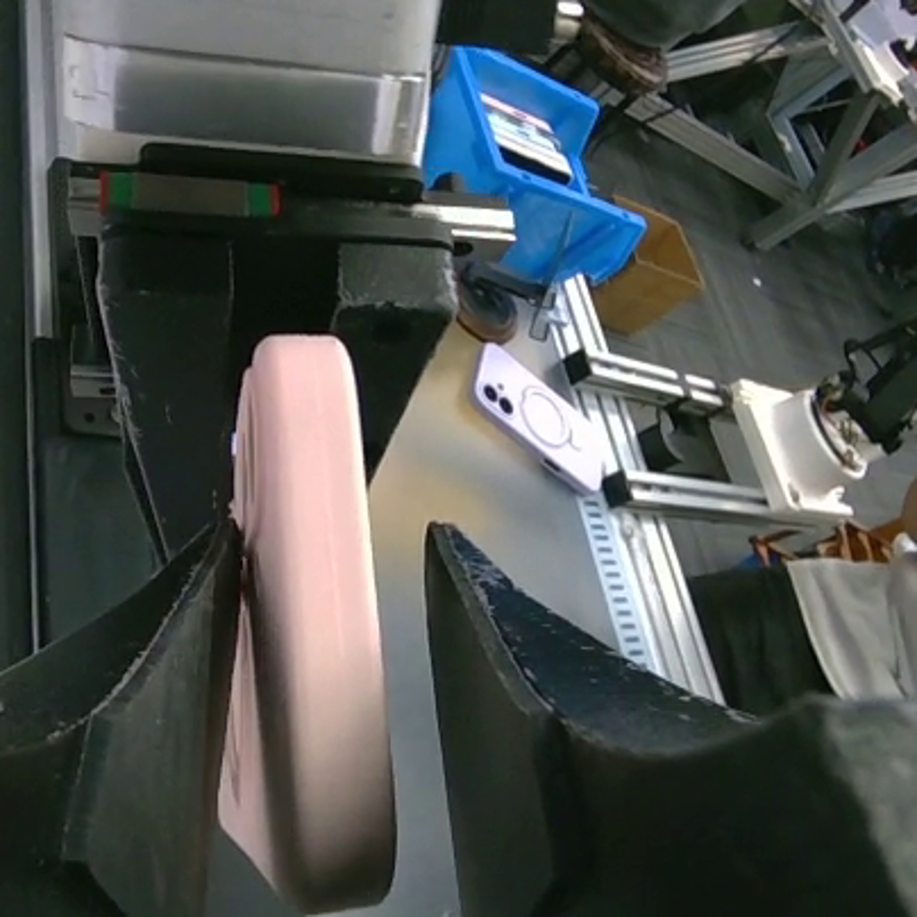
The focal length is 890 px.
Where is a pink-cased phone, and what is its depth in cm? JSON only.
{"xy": [307, 804], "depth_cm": 10.4}
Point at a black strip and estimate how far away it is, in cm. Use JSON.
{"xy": [1, 595], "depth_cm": 44.5}
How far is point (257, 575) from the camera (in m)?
0.121
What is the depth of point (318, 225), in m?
0.161
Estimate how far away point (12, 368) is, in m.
0.502
